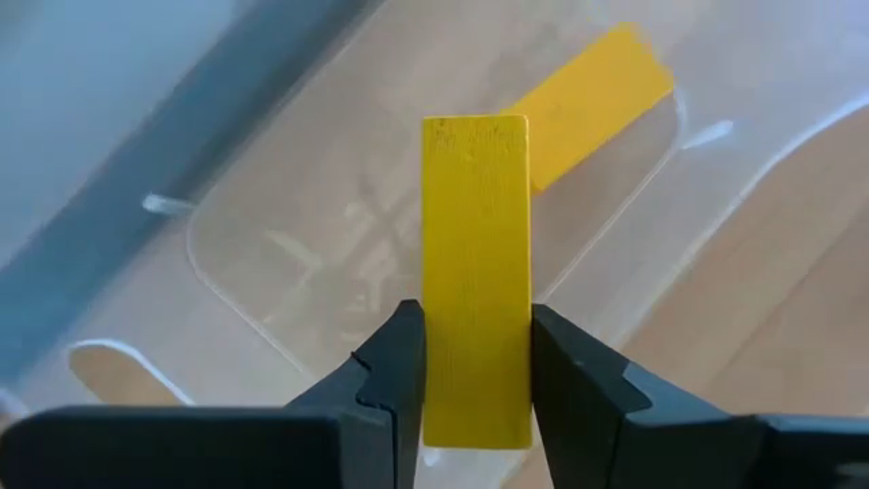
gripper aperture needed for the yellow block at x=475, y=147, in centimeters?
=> Just about 2.3 centimeters.
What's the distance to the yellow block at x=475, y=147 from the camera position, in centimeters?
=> Roughly 9.6 centimeters.
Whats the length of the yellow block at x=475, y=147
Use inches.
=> I'd guess 2.8 inches.
